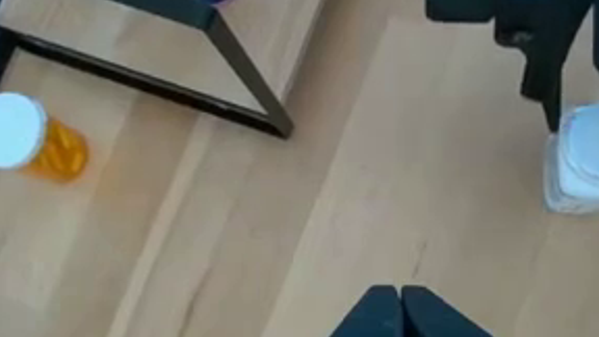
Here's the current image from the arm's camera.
What's the camera's distance to the surface at (219, 283) in meters? Use a full sentence. Answer: The distance between the camera and the surface at (219, 283) comes out to 0.428 m.
What's the camera's distance to the surface at (242, 136) in meters? Use a full sentence. Answer: The distance between the camera and the surface at (242, 136) comes out to 0.446 m.
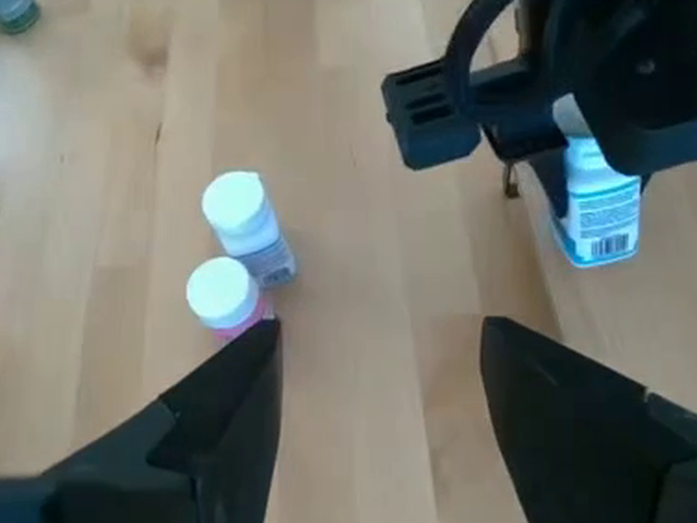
What's the camera's distance to the surface at (326, 230) in meters? Use a full sentence. Answer: The distance between the camera and the surface at (326, 230) comes out to 0.433 m.
What's the camera's distance to the surface at (513, 342) in meters? Use a full sentence. Answer: The distance between the camera and the surface at (513, 342) comes out to 0.094 m.
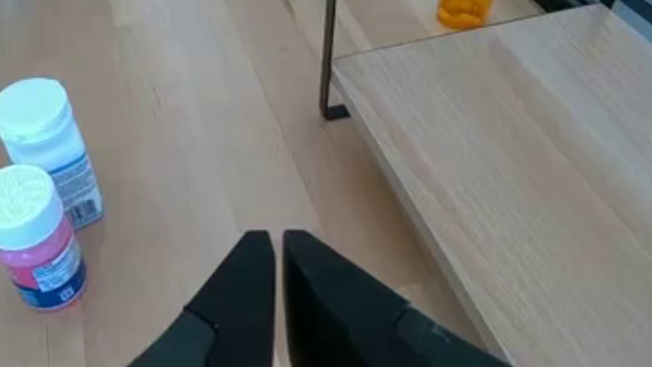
What's the camera's distance to the surface at (401, 234) in meters? Use a full sentence. Answer: The distance between the camera and the surface at (401, 234) comes out to 0.341 m.
What's the camera's distance to the surface at (99, 8) in meters? Use a full sentence. Answer: The distance between the camera and the surface at (99, 8) comes out to 0.479 m.
